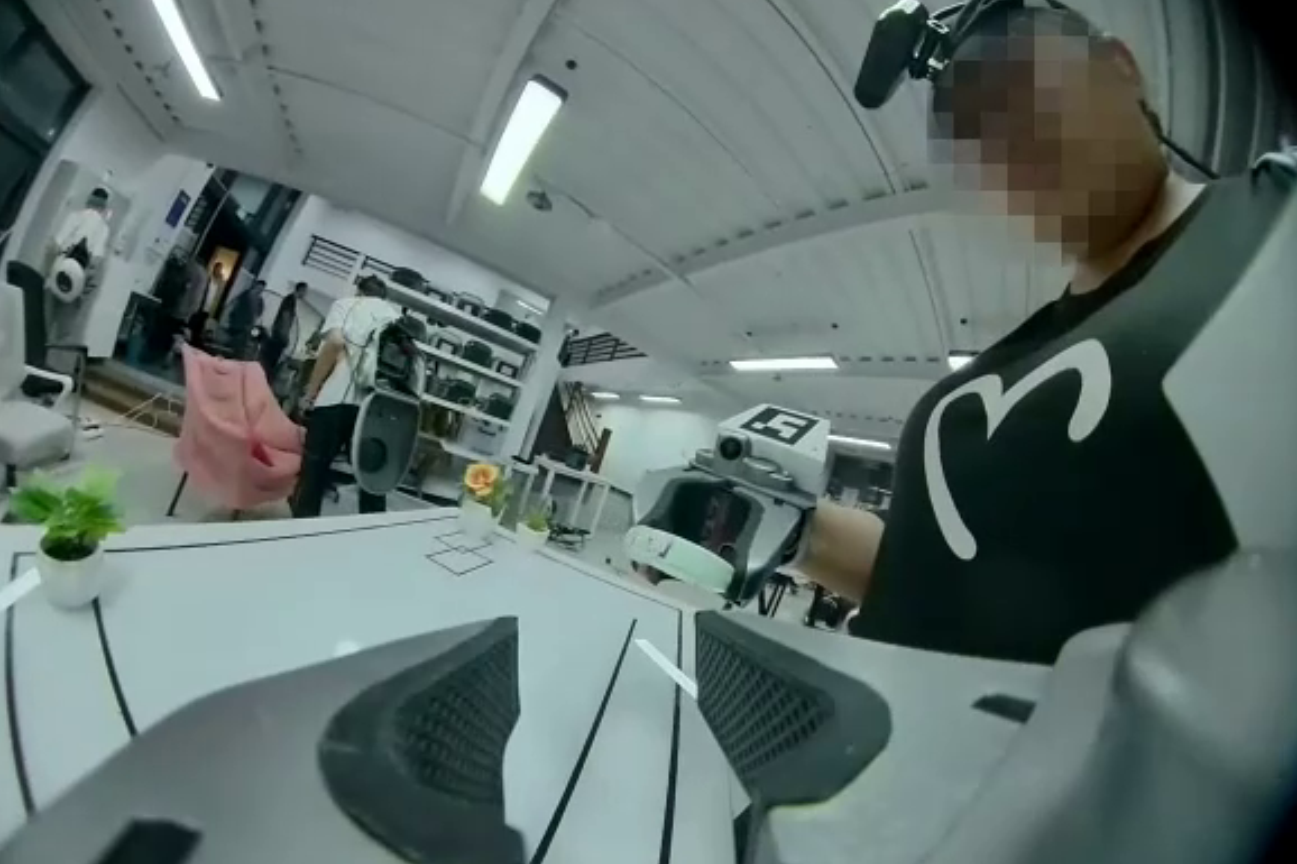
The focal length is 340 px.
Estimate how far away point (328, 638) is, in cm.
23.2
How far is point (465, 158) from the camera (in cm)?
195.5
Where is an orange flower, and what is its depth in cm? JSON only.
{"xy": [481, 483], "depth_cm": 61.3}
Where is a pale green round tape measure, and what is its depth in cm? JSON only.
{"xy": [663, 550], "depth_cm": 15.0}
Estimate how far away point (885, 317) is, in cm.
240.4
